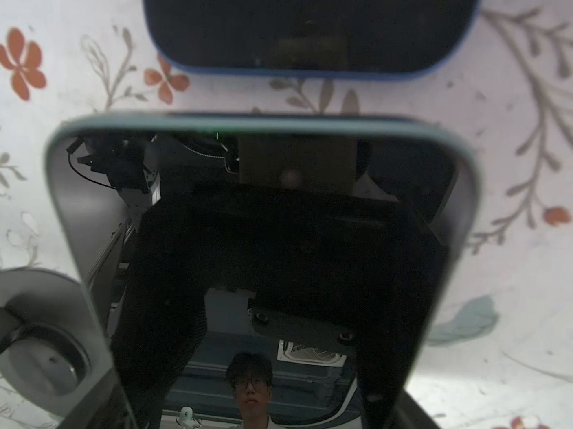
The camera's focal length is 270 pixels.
Q: If you measured from the camera, would pixel (491, 107) or pixel (536, 426) be closer?
(1) pixel (491, 107)
(2) pixel (536, 426)
A: (1) pixel (491, 107)
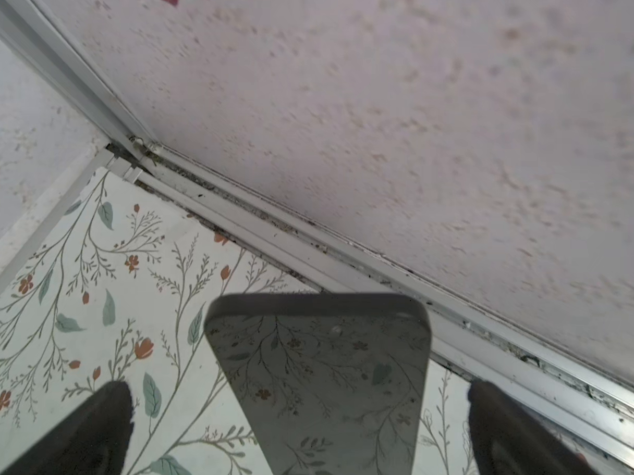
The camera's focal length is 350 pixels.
Q: If you measured from the camera, would pixel (491, 427) or pixel (459, 290) be closer?
(1) pixel (491, 427)
(2) pixel (459, 290)
A: (1) pixel (491, 427)
